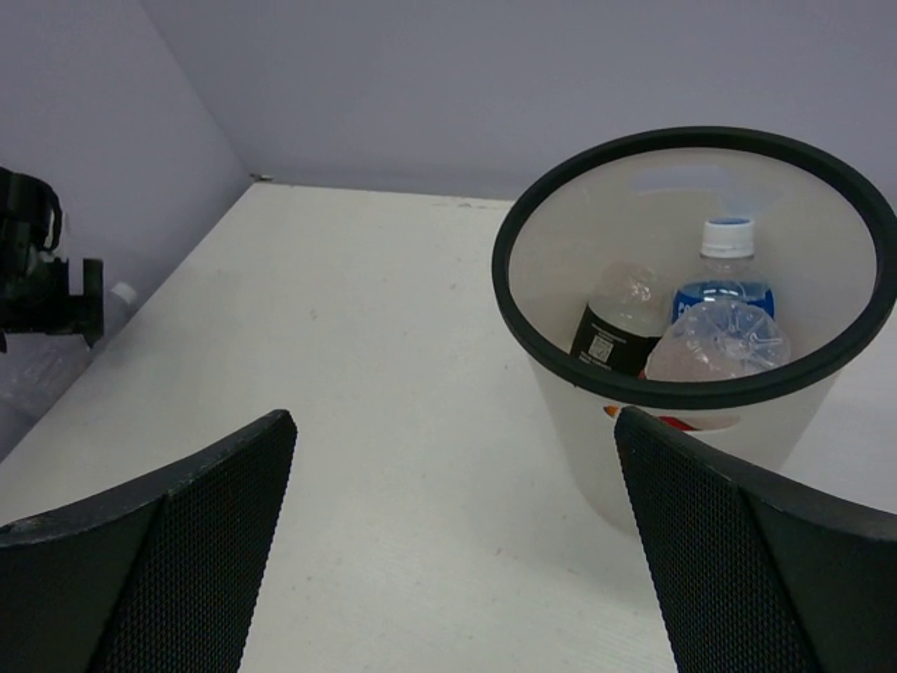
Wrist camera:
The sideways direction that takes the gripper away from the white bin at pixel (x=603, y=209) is left.
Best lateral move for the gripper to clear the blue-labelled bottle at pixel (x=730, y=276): left.
